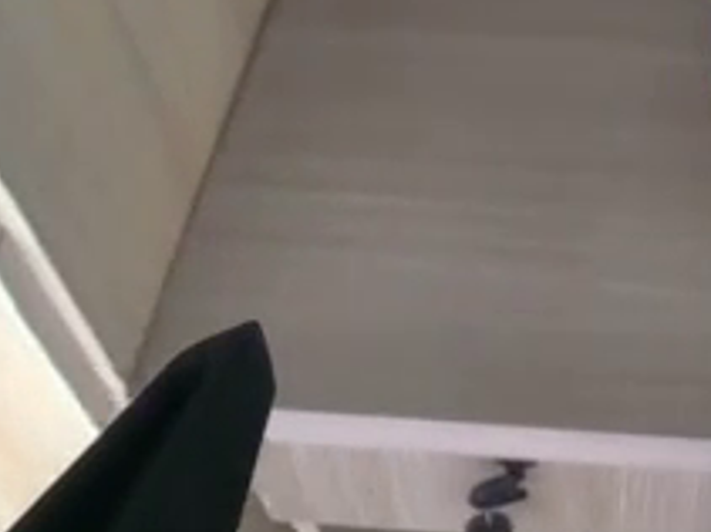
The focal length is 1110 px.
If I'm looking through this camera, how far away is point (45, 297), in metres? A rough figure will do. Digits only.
0.48
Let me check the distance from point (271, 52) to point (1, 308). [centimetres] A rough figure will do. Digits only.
27
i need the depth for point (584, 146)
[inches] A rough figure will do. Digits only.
24
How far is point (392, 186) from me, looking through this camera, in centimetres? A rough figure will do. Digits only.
60
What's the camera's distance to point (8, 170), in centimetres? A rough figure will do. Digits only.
44
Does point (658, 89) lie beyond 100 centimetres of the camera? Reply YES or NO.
NO
